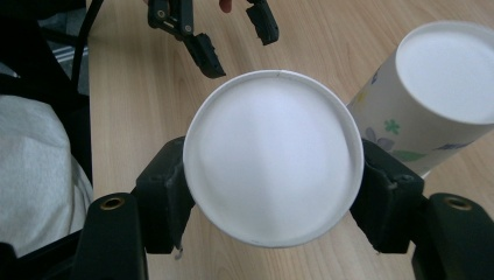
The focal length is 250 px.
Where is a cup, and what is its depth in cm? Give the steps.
Position in the image: (421, 107)
Edges: (392, 53), (485, 133)
Size in the image = sqrt((485 - 392)^2 + (133 - 53)^2) = 123 px
Real size: about 4.9 cm
Depth = focal length * real size / size in the image = 250 * 4.9 / 123 = 10.0 cm
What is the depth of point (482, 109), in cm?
10.1
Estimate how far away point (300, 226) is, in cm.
7.2
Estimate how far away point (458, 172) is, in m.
0.263
